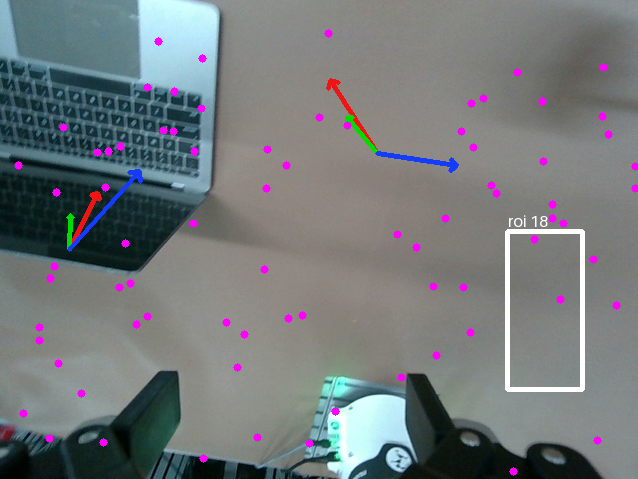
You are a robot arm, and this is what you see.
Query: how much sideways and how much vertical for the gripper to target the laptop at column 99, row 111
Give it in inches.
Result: left by 9.9 inches, then up by 7.1 inches
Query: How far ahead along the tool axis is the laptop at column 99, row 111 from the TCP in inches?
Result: around 12.5 inches
